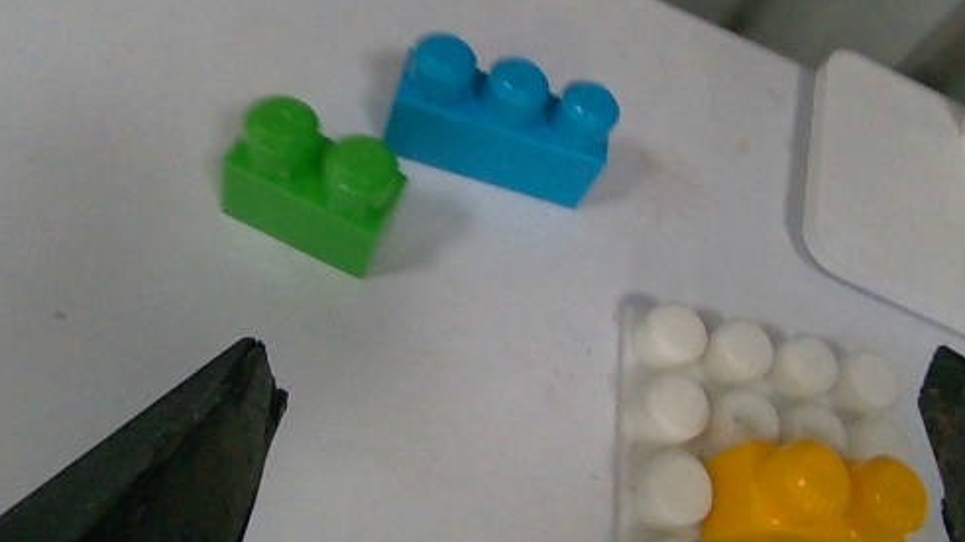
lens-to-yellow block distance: 26 centimeters
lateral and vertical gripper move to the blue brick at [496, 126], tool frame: Left by 2 centimeters, then down by 6 centimeters
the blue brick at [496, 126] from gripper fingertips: 23 centimeters
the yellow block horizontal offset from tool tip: Right by 8 centimeters
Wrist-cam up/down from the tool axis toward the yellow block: Down
